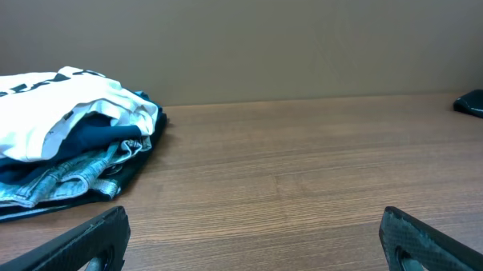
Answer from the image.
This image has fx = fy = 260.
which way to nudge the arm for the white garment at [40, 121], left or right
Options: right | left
left
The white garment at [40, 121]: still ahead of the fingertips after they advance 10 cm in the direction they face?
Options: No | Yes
Yes
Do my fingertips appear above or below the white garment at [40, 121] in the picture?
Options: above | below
below
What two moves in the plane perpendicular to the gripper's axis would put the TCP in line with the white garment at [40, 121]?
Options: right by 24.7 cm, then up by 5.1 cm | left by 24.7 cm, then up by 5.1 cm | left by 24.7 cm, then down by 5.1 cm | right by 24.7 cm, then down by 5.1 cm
left by 24.7 cm, then down by 5.1 cm
